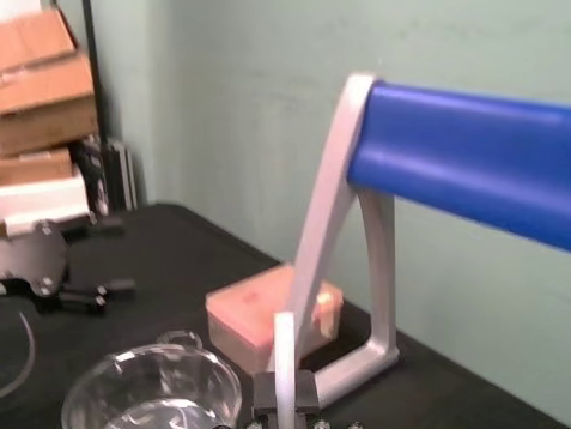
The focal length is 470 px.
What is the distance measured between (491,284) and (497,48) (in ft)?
1.101

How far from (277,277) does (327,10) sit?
1.768 ft

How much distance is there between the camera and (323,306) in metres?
0.469

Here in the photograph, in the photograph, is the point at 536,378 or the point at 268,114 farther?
the point at 268,114

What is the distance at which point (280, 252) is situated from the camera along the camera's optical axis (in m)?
1.108

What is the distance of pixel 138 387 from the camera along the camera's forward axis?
0.293 metres

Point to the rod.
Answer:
(285, 373)

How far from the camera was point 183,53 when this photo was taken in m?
1.242

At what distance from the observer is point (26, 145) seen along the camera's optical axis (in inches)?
64.28

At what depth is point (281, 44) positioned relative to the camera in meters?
0.939

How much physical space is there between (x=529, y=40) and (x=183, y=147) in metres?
0.969

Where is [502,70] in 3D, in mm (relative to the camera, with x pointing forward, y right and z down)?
(629, 280, -188)

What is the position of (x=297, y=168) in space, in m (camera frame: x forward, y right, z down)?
(0.990, 0.024, -0.096)

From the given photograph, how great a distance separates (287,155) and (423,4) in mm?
408

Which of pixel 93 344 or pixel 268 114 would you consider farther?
pixel 268 114

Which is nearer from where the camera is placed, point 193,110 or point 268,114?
point 268,114

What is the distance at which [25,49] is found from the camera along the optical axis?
154.3 cm

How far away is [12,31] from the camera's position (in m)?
1.522
